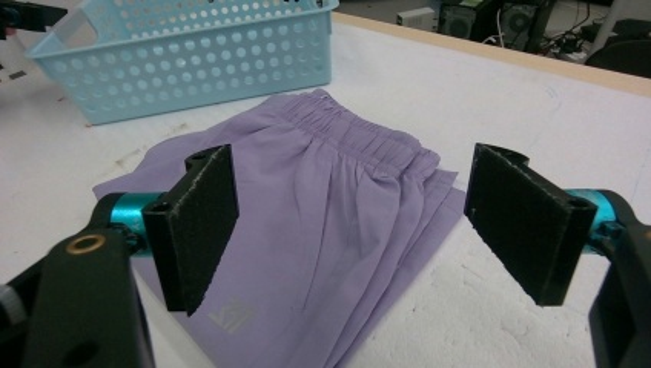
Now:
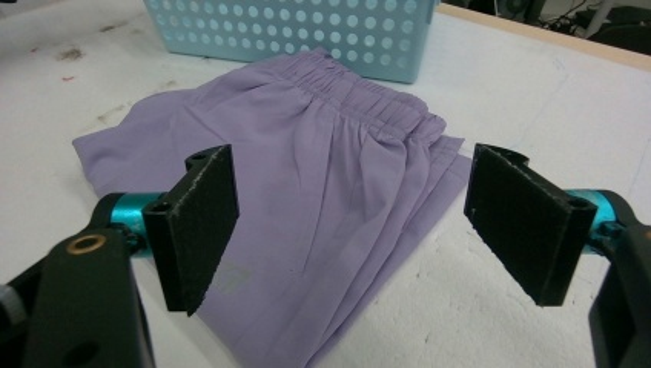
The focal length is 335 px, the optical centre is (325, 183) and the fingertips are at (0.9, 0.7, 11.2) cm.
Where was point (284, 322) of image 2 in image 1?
[285, 358]
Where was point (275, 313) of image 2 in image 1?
[276, 350]
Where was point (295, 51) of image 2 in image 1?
[297, 91]
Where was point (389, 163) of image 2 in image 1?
[383, 200]
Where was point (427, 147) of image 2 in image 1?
[421, 183]
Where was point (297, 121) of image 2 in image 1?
[297, 161]
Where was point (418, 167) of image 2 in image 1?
[412, 203]
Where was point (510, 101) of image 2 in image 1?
[504, 132]
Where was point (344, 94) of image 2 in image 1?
[342, 133]
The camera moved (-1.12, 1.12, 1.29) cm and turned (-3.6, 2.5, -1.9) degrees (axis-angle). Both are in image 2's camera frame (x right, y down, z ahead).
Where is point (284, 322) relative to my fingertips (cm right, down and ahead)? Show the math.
In image 1: (285, 358)
Lens distortion: small
With the camera's turn undone = (285, 358) rotated by (3.6, -2.5, 1.9) degrees = (266, 331)
Disparity in x = 266 - 284 = -18 px
Pixels from centre = 266 - 325 = -59 px
Depth = (focal length * move right - pixels from centre * move ahead) / disparity = (335 * (-1.12) - (-59) * 1.29) / (-18) = (-375.2 - (-76.11)) / (-18) = -299.09 / (-18) = 16.6 cm
Right of the camera = (x - centre x) * depth / focal length = (284 - 325) * 16.6 / 335 = -2.0 cm
Down from the camera = (y - centre y) * depth / focal length = (322 - 183) * 16.6 / 335 = 6.9 cm
Offset = (right, down, depth) - fingertips = (-2.0, 6.9, 16.6) - (0.9, 0.7, 11.2) = (-2.9, 6.2, 5.4) cm
Would closing now pinch that exact spot? no
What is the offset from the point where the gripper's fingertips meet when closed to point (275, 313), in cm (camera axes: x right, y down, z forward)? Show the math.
In image 1: (276, 350)
Lens distortion: small
With the camera's turn undone = (276, 350) rotated by (3.6, -2.5, 1.9) degrees = (258, 324)
Disparity in x = 258 - 275 = -17 px
Pixels from centre = 258 - 325 = -67 px
Depth = (focal length * move right - pixels from centre * move ahead) / disparity = (335 * (-1.12) - (-67) * 1.29) / (-17) = (-375.2 - (-86.43)) / (-17) = -288.77 / (-17) = 17.0 cm
Right of the camera = (x - centre x) * depth / focal length = (275 - 325) * 17.0 / 335 = -2.5 cm
Down from the camera = (y - centre y) * depth / focal length = (313 - 183) * 17.0 / 335 = 6.6 cm
Offset = (right, down, depth) - fingertips = (-2.5, 6.6, 17.0) - (0.9, 0.7, 11.2) = (-3.4, 5.9, 5.8) cm
Would closing now pinch that exact spot? no
